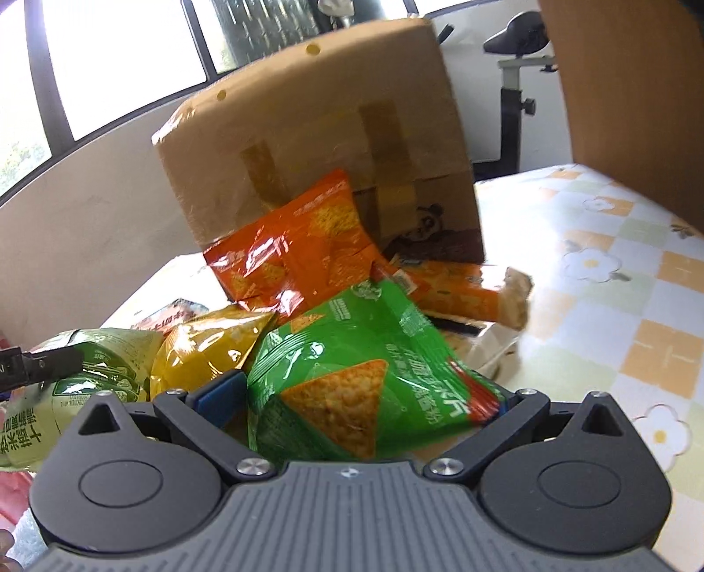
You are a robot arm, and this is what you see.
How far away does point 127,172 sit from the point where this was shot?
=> 97.1 centimeters.
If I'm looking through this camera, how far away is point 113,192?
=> 94.9 centimeters.
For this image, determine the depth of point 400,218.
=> 26.0 centimeters.
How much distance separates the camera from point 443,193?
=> 25.6 centimeters.
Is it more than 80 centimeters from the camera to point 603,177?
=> No.
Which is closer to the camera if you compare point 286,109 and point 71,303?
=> Point 286,109.
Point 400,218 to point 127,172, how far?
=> 117.5 centimeters.
